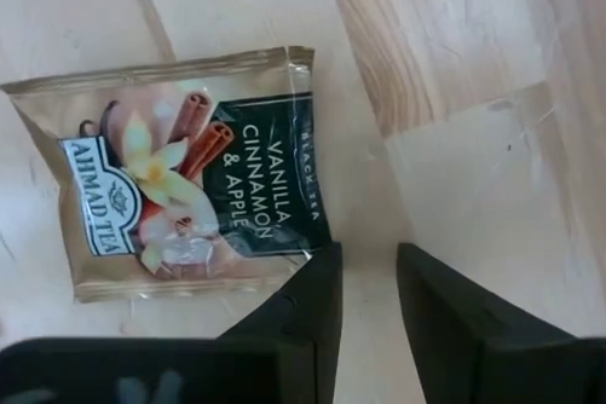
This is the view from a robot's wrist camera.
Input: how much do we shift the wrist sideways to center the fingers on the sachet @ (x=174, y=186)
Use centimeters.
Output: left 5.2 cm
